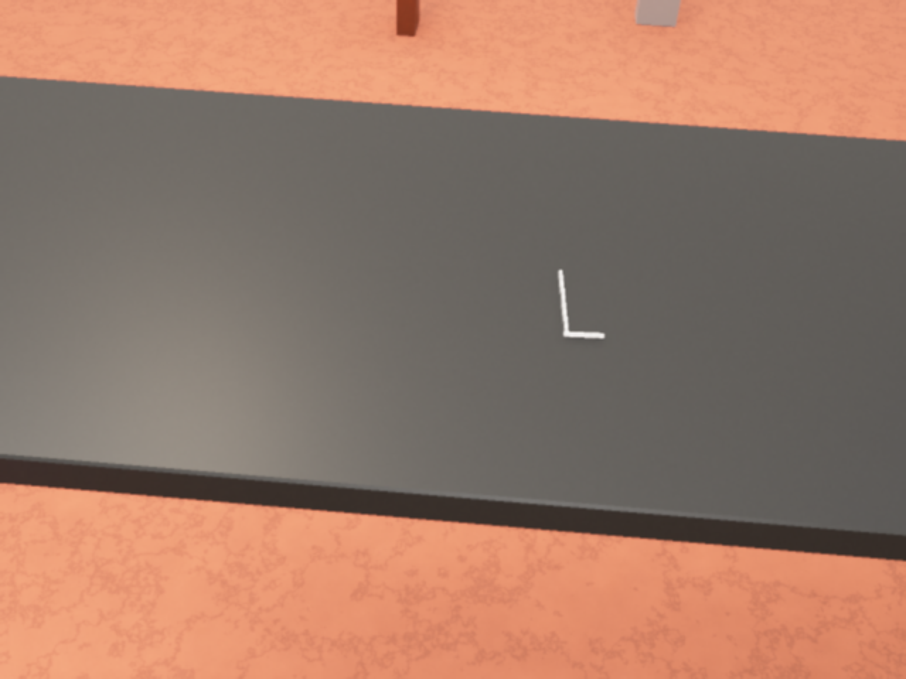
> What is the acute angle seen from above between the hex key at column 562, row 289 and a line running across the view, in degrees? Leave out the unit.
88
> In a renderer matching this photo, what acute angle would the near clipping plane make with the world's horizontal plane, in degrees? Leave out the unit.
49
